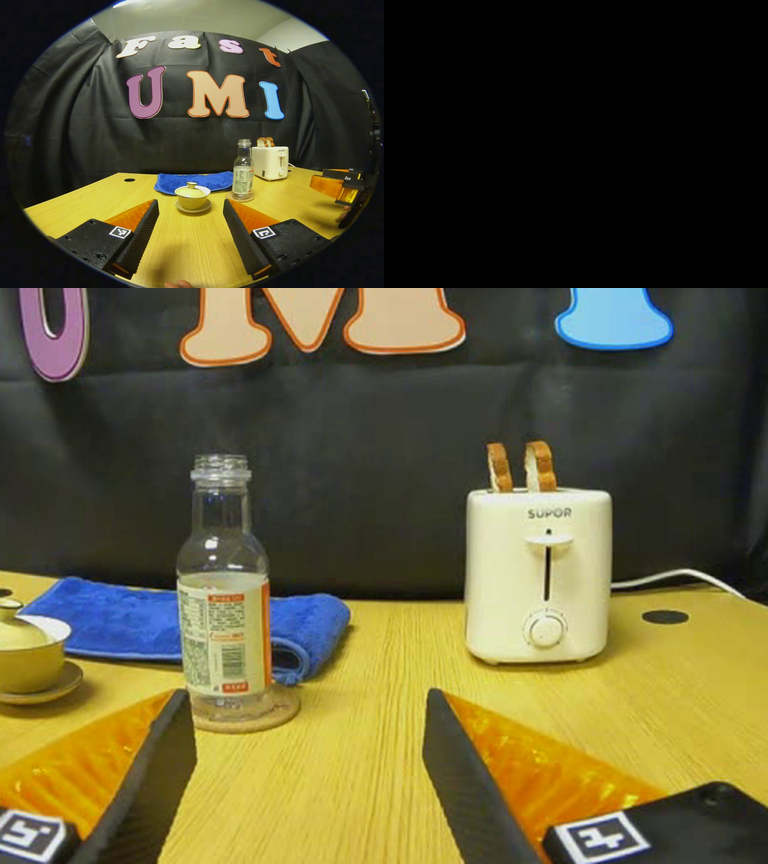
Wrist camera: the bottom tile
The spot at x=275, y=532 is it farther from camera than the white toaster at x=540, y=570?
yes
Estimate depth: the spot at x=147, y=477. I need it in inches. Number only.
26.4
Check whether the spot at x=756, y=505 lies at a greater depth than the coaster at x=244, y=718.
yes
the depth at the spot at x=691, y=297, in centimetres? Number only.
53.9
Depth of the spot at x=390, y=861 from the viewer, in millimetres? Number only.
224
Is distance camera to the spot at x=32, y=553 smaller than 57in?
yes
